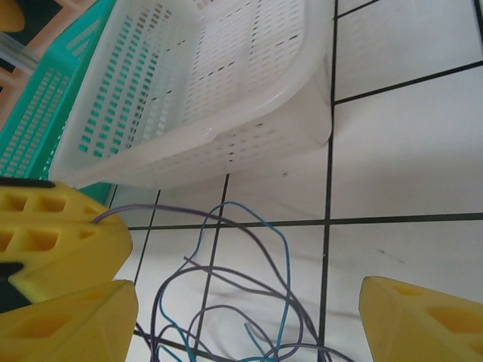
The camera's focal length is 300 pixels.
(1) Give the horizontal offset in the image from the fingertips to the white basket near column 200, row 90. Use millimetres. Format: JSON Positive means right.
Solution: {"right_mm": -54}
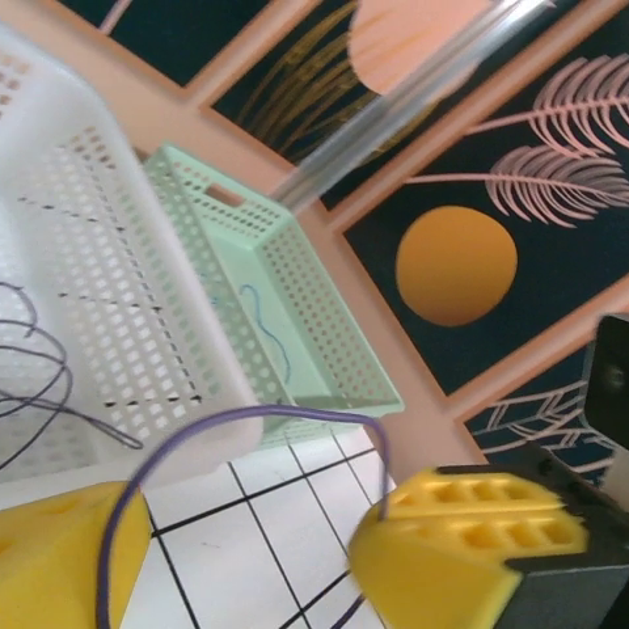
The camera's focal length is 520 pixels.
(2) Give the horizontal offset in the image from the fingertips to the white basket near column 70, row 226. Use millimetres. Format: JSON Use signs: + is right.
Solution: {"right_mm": -246}
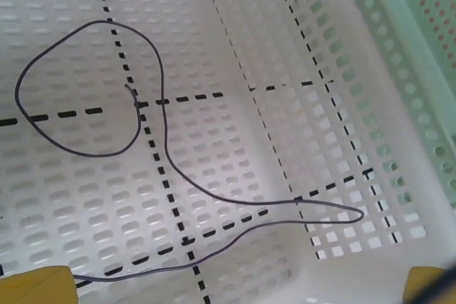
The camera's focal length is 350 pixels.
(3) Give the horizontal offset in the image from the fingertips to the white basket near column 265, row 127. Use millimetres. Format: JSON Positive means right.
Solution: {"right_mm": 22}
